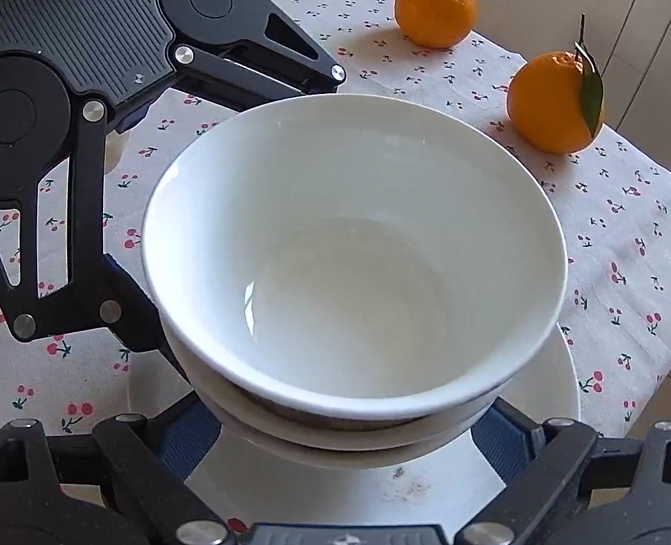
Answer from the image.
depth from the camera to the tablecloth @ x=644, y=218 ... 0.321m
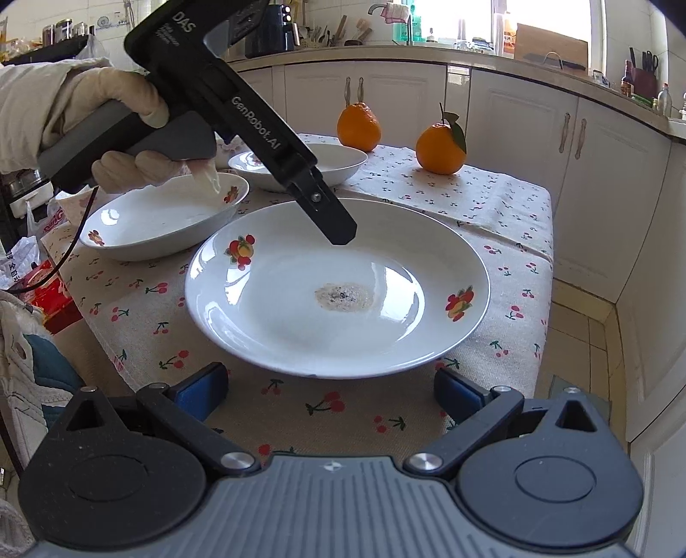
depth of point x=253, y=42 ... 1.173m
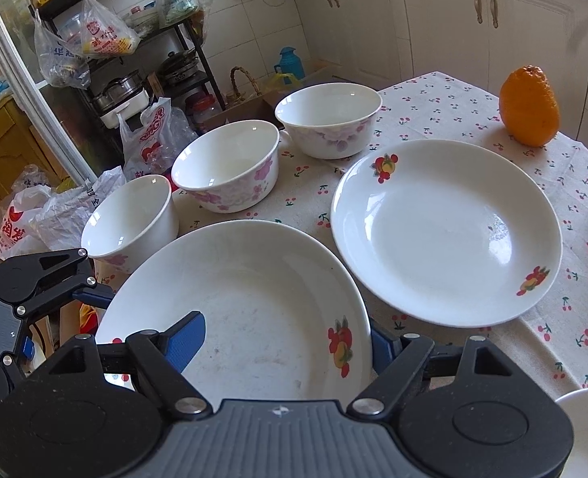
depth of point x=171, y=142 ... 1.109m
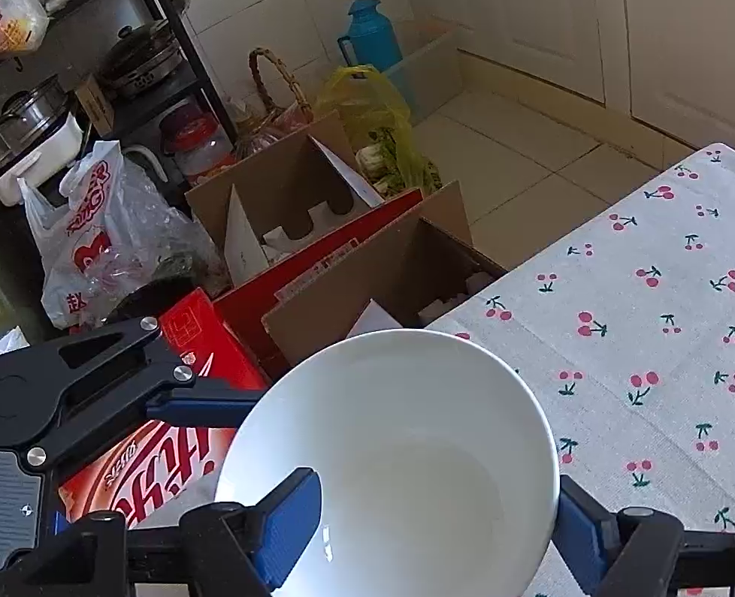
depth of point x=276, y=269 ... 0.690m
